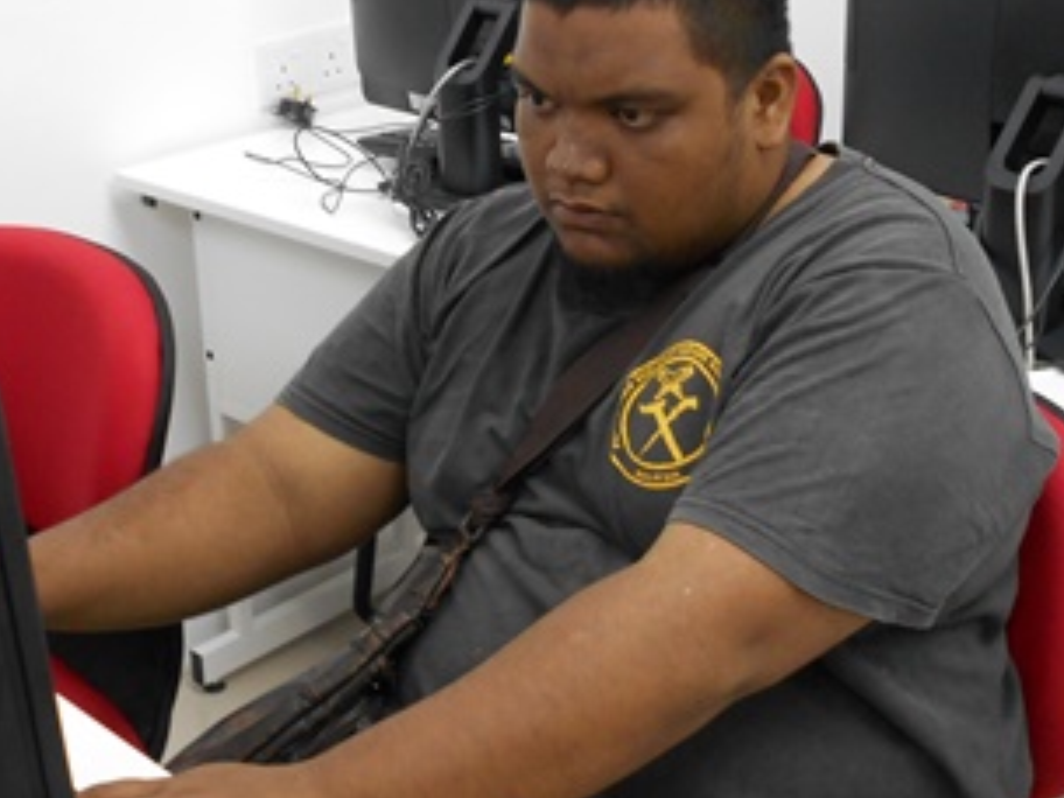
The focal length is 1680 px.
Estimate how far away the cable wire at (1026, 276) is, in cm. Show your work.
Opposite edges: (1041, 156), (1027, 368)
True size ~ 18.2 cm
Apparent size = sqrt((1041 - 1027)**2 + (368 - 156)**2) = 212 px
Depth = focal length * true size / apparent size = 1680 * 18.2 / 212 = 144.2 cm
